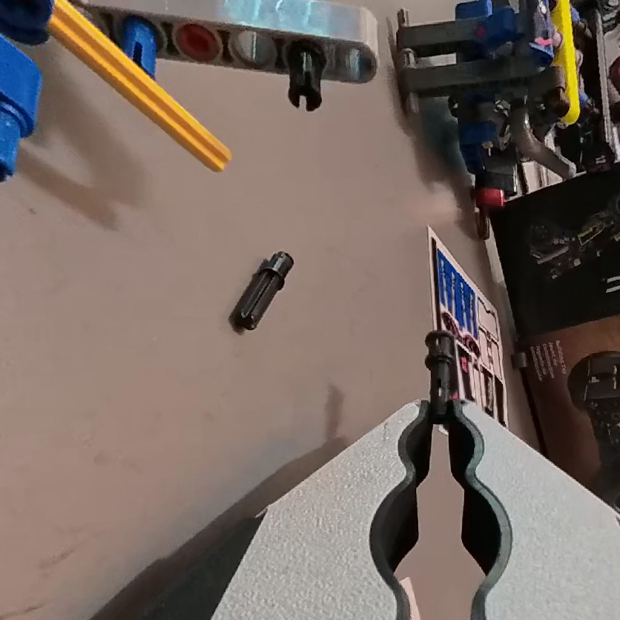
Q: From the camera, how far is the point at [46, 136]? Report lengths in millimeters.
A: 114 millimetres
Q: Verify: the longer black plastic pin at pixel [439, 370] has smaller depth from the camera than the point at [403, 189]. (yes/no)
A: yes
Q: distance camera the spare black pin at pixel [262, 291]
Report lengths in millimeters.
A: 140 millimetres
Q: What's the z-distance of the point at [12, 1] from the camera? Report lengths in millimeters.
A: 82 millimetres
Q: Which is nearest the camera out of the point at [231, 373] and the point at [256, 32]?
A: the point at [256, 32]
